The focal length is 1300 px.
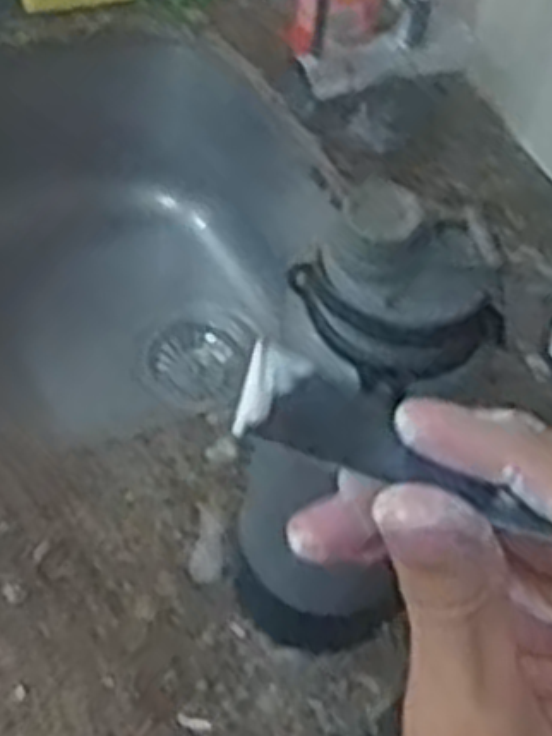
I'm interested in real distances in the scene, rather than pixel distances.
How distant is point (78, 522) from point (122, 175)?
0.472 meters

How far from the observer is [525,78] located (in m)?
0.994

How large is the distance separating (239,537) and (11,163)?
50.0 cm

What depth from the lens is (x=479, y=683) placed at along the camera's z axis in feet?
0.803

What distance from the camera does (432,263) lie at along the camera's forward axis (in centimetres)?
51.8

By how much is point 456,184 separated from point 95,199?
0.313 meters

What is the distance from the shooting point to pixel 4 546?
0.736 metres

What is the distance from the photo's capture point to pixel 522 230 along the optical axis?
0.945 metres

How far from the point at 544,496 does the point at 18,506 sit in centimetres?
54.7

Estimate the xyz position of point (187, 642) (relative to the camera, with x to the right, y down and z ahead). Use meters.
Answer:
(-0.048, 0.146, 0.715)

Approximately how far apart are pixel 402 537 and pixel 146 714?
19.48 inches

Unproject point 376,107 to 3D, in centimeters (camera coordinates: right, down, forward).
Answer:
(7.5, -19.4, 96.2)

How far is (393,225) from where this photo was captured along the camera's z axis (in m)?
0.505

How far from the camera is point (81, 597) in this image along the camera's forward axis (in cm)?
72.5

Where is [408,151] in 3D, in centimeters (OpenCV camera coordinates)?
(9.8, -16.0, 96.3)

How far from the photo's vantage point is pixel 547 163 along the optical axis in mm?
991

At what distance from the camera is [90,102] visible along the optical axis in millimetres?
1132
